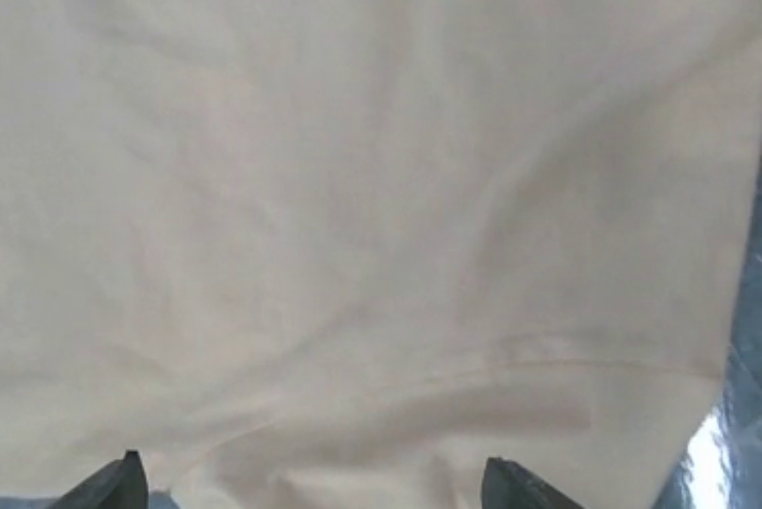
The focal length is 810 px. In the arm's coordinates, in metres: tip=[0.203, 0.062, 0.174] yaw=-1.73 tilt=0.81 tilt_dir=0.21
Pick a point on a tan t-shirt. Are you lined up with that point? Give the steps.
Tan t-shirt: at (324, 188)
Where the gripper would land if lowered straight down: (471, 367)
Gap right in the picture ≈ -0.057 m
Gap up in the picture ≈ 0.068 m
Picture right, in the arm's axes = (cos(yaw), sin(yaw)) = (cos(-1.73), sin(-1.73)) = (-0.159, -0.987)
Picture up, in the arm's axes = (-sin(yaw), cos(yaw)) = (0.987, -0.159)
Move = gap right × picture right + gap up × picture up = -0.057 × (-0.159, -0.987) + 0.068 × (0.987, -0.159) = (0.076, 0.045) m
New position = tip + move = (0.203, 0.062) + (0.076, 0.045) = (0.279, 0.107) m
Length of the move = √(0.076² + 0.045²) = 0.088 m
Lined up (within 0.02 m)? 0.088 ≥ 0.02, so no
